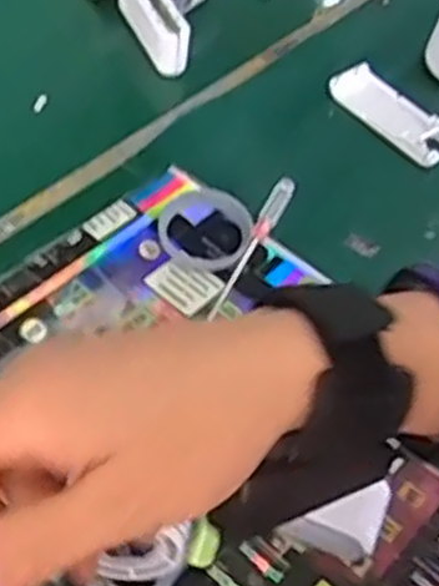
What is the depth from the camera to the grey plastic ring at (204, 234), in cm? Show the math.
Edge pixels: (156, 227), (253, 227)
Physical span across the line of sight ≈ 6.2 cm
Apparent span = 253 − 156 = 97 px
Focal length ≈ 910 px
Distance from the camera = focal length × physical span / apparent span = 910 × 6.2 / 97 = 58.2 cm
